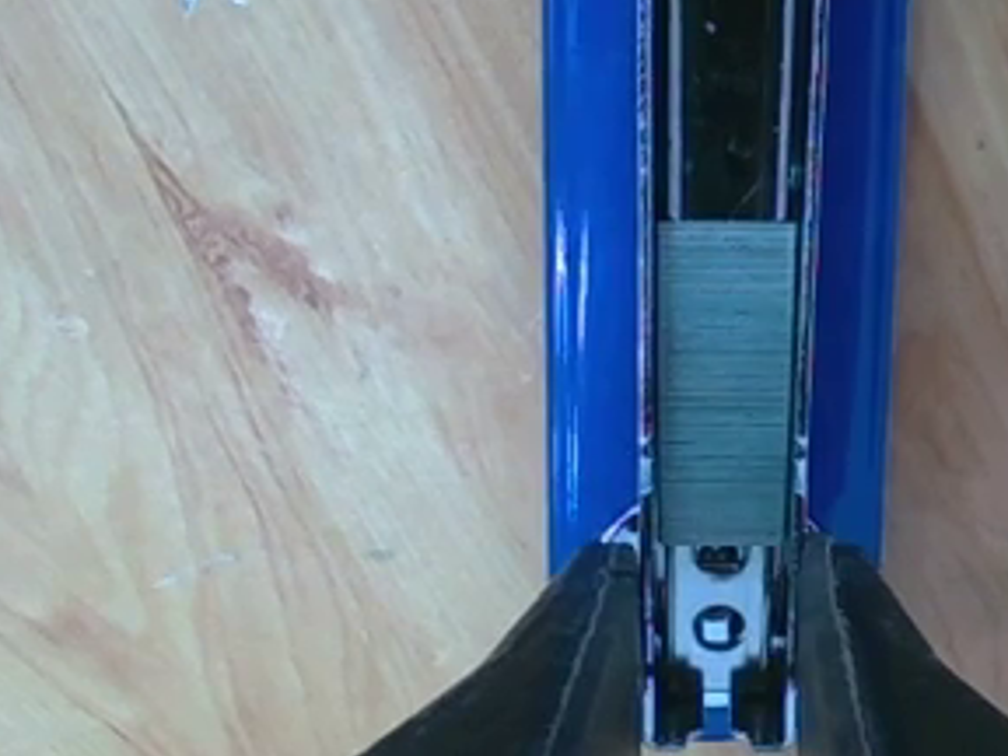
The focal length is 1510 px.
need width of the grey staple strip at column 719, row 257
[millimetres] It's about 11 mm across.
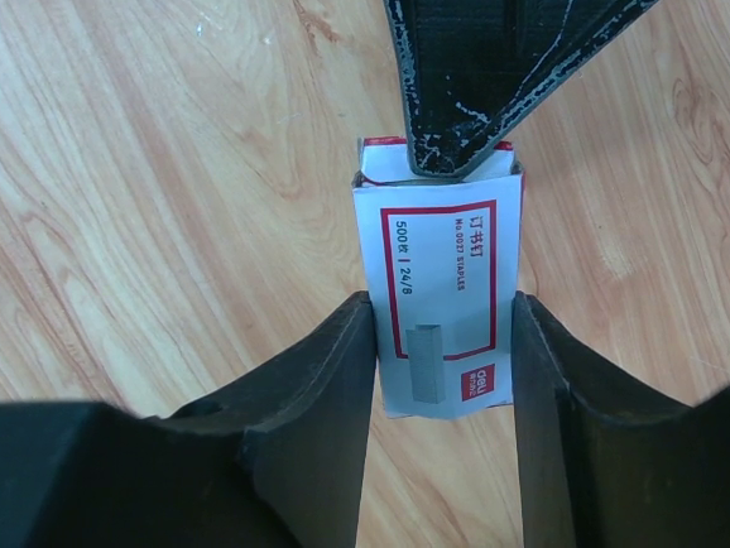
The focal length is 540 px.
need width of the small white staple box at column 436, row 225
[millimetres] It's about 37 mm across.
